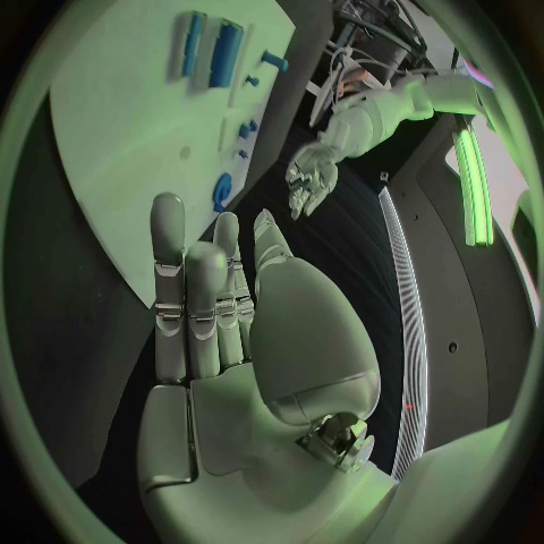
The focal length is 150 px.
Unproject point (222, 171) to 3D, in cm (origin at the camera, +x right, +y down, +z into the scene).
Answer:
(-9.6, -17.0, 29.0)

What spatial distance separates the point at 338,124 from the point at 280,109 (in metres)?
0.253

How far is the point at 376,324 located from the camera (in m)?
1.103

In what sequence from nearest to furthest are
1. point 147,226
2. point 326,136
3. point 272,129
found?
1. point 147,226
2. point 326,136
3. point 272,129

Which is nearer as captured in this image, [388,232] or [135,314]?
[135,314]

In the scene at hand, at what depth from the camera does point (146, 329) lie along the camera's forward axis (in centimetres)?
26.1

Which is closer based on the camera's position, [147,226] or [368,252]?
[147,226]

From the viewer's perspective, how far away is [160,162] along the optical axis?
133mm

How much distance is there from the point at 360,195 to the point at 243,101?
2.579m

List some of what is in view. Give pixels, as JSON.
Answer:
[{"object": "board", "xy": [126, 126]}]

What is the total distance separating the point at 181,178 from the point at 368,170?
3.415 meters

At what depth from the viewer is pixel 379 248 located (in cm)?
167.4

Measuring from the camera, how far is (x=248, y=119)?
0.252 m

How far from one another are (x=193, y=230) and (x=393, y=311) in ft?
6.247

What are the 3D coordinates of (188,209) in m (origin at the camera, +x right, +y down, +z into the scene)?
(-0.140, -0.089, 0.240)

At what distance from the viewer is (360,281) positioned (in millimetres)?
1213

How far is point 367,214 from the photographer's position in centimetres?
190.8

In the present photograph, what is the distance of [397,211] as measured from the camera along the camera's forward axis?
2.042 metres
